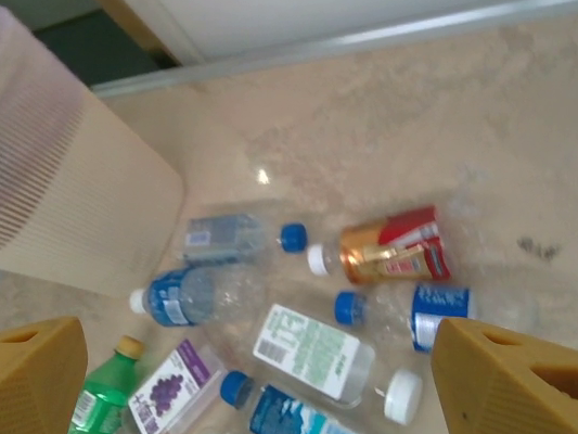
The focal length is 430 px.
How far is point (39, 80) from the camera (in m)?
0.410
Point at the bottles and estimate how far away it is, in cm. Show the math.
Location: (312, 343)
Edges: (257, 333), (418, 401)
Span in pixels = sqrt((418 - 257)**2 + (401 - 333)**2) = 175 px
Physical span ~ 15.0 cm
Distance from the camera = focal length * physical span / span in pixels = 430 * 15.0 / 175 = 36.9 cm
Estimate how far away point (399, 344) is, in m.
0.354
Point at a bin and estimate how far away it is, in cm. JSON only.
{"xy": [30, 196], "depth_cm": 40.9}
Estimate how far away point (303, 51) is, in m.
0.634
